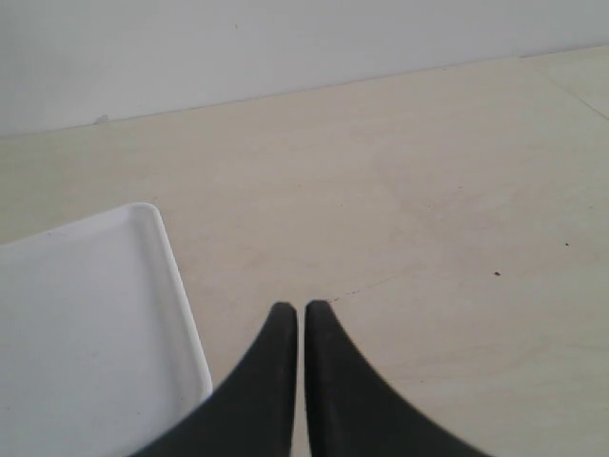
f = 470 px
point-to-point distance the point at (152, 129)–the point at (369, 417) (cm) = 62.6
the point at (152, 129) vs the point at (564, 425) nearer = point at (564, 425)
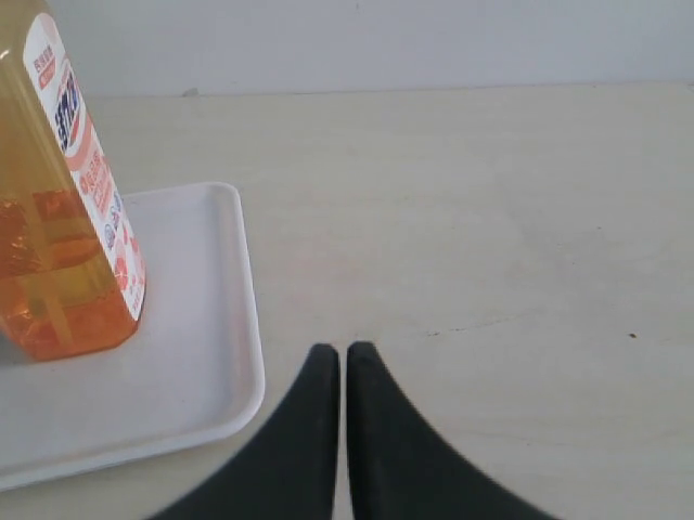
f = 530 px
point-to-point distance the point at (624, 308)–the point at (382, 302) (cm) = 15.9
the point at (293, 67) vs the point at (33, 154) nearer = point at (33, 154)
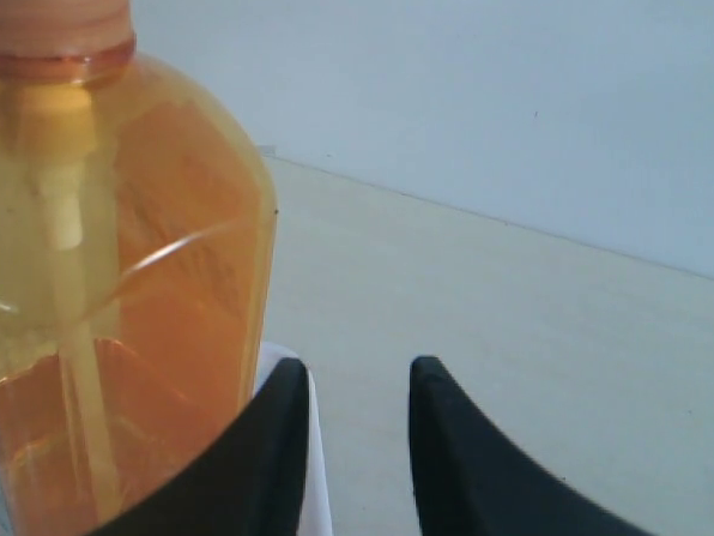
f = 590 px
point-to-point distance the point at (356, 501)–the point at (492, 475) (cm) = 23.2
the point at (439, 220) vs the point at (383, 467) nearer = point at (383, 467)
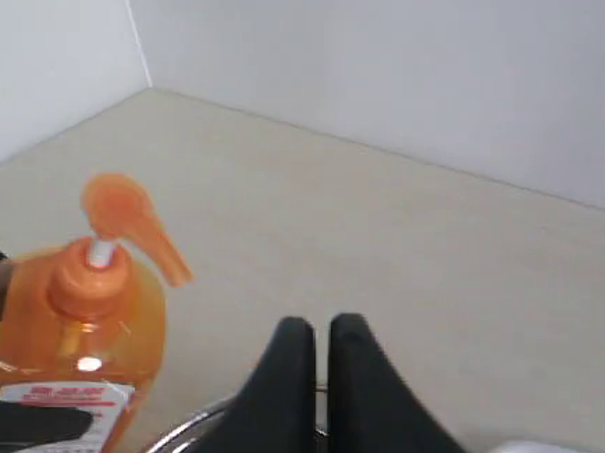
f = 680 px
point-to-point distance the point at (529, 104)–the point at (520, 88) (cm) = 1.8
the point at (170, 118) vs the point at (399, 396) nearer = point at (399, 396)
